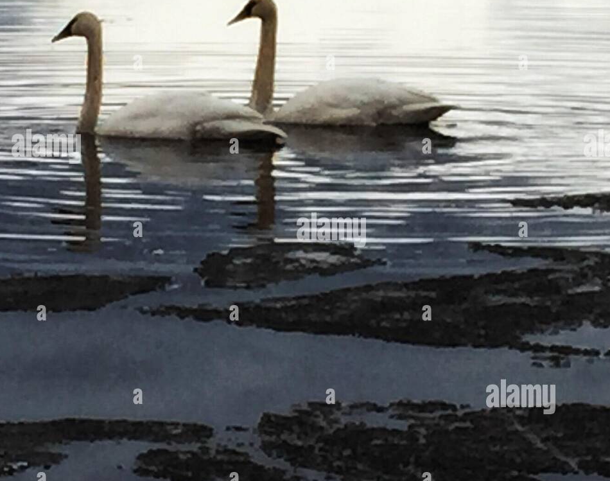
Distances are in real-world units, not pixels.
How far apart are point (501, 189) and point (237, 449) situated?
663 centimetres

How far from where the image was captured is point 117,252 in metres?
13.2

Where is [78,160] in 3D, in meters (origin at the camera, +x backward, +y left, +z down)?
(-17.13, 1.91, -0.67)

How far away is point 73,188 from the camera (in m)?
15.7

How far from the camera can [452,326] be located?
447 inches

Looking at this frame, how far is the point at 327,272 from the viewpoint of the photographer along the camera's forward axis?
12.6m

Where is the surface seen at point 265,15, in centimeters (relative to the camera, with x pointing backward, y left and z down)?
(-2075, 40, -230)

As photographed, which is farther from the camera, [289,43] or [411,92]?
[289,43]

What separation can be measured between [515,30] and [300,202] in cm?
1680

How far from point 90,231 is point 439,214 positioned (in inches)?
97.7

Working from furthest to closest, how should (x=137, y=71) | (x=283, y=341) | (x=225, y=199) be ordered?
(x=137, y=71), (x=225, y=199), (x=283, y=341)

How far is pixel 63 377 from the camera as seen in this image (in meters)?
10.5

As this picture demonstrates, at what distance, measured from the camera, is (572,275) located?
12.5 meters

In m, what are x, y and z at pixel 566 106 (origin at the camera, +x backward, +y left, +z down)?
(-20.93, -2.71, -1.39)

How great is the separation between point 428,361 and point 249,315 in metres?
1.28

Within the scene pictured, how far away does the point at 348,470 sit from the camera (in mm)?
9090

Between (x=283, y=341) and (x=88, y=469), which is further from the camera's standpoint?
(x=283, y=341)

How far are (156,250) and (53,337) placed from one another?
2.16 m

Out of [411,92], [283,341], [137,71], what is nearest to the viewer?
[283,341]

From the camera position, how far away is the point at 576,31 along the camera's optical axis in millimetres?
31138

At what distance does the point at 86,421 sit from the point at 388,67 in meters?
16.3

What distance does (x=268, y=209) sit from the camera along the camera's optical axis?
48.2ft
